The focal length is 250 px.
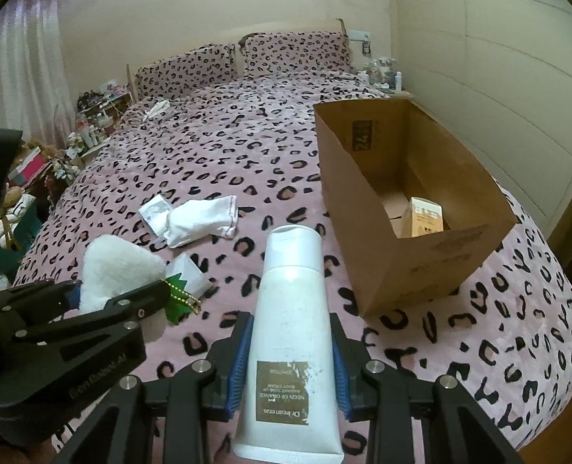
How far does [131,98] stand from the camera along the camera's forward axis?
1.465 metres

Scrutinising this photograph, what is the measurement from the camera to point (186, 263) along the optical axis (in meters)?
0.320

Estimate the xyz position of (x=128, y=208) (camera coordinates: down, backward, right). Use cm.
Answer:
(-6.3, -49.9, -36.8)

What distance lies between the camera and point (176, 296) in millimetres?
162

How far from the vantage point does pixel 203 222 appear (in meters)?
0.367

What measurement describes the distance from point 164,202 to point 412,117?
1.476ft

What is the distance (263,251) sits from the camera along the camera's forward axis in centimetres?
35.9

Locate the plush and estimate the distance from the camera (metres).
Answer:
(114, 264), 0.125 metres

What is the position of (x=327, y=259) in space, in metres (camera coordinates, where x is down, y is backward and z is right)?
(0.038, -0.341, 0.057)

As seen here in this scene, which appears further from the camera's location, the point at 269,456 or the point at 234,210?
the point at 234,210

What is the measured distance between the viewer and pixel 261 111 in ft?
2.681

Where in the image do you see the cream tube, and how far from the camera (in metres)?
(292, 337), 0.087 metres

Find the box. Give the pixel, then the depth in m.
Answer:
[373,224], 0.195 m

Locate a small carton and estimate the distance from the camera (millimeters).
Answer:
(426, 216), 273 millimeters

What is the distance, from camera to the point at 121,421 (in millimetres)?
41

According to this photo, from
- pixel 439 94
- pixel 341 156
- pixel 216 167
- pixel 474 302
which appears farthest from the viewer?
pixel 439 94

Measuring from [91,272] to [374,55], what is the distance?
2.147 m

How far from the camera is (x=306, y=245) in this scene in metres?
0.111

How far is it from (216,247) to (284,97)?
0.845m

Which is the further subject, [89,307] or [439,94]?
[439,94]

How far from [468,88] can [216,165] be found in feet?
4.308
